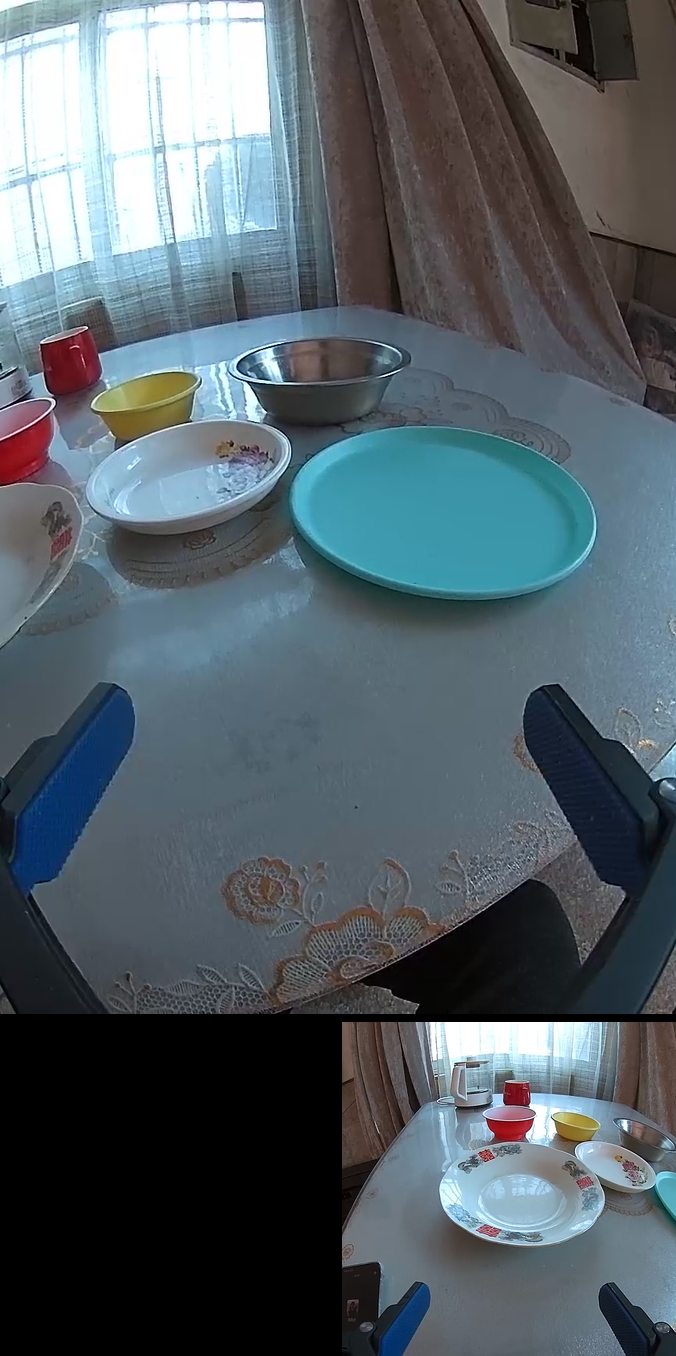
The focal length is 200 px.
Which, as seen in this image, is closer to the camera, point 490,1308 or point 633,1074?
point 490,1308

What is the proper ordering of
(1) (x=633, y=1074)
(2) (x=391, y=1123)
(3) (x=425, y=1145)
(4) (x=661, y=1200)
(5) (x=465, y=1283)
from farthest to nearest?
(2) (x=391, y=1123) > (1) (x=633, y=1074) > (3) (x=425, y=1145) > (4) (x=661, y=1200) > (5) (x=465, y=1283)

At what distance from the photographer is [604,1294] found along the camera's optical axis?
0.294 ft

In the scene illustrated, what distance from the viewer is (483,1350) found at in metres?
0.127

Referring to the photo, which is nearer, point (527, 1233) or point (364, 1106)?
point (527, 1233)

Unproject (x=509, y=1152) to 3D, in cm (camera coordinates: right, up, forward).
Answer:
(0.0, 5.7, 31.6)

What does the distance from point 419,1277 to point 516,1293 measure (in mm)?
102

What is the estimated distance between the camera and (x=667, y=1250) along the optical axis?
20.1 centimetres

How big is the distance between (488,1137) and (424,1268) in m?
0.316

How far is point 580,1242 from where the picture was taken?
0.217 meters

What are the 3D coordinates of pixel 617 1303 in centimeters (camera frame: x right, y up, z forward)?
(5.2, -5.2, 7.5)

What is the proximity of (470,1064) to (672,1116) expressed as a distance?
109.6 centimetres

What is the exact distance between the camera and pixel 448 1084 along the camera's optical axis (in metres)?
0.969

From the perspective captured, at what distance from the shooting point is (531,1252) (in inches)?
8.15

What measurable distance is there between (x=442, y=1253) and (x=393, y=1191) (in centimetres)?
16.5

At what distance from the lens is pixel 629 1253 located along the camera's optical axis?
0.202 metres

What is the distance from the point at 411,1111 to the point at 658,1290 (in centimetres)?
113.9

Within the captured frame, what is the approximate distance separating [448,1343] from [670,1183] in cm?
45.3

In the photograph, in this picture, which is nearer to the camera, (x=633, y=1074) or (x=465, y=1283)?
(x=465, y=1283)

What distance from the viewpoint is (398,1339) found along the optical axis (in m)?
0.058

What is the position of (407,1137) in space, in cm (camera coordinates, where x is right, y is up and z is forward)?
(-26.5, 14.5, 47.8)

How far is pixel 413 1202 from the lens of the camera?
0.274 meters

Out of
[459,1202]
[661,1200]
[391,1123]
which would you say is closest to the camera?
[459,1202]
